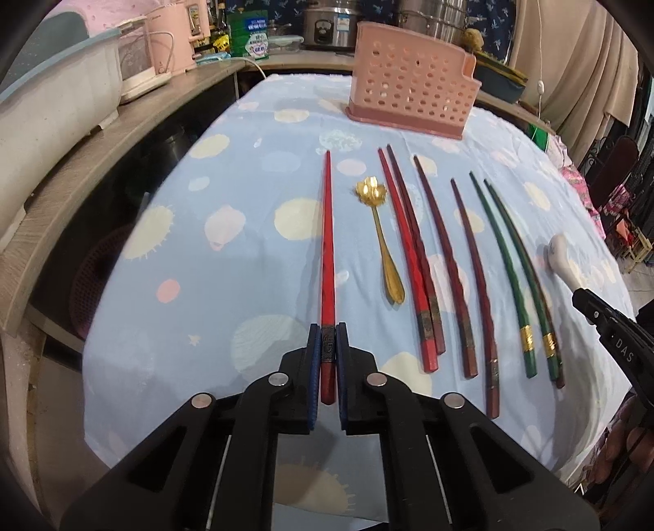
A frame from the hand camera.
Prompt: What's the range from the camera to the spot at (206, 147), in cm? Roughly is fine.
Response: Approx. 26 cm.

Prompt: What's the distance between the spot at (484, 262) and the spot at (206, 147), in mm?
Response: Approx. 323 mm.

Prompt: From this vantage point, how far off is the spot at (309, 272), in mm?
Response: Approx. 167 mm.

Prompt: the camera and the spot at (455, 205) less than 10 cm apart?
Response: Nope.

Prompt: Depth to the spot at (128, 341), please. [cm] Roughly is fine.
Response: Approx. 13 cm.

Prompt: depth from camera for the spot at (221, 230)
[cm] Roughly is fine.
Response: Approx. 18 cm.

